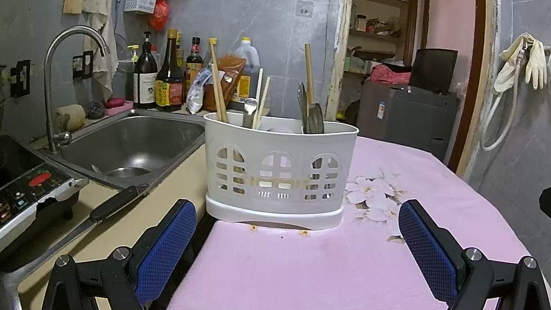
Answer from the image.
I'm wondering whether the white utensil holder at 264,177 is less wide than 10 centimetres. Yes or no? no
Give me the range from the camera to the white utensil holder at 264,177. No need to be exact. 27 centimetres
